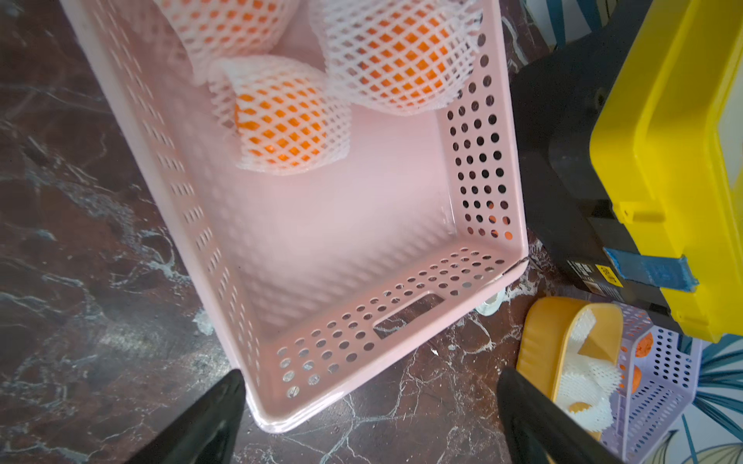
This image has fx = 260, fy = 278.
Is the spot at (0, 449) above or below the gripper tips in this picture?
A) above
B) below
B) below
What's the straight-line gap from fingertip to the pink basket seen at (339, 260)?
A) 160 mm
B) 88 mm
A) 160 mm
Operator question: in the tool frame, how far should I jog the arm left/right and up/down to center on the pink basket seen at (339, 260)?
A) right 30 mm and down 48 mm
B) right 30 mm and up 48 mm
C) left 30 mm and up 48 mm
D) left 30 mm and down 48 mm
D) left 30 mm and down 48 mm
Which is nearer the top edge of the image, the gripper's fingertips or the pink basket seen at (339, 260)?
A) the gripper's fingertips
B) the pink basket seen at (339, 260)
B) the pink basket seen at (339, 260)
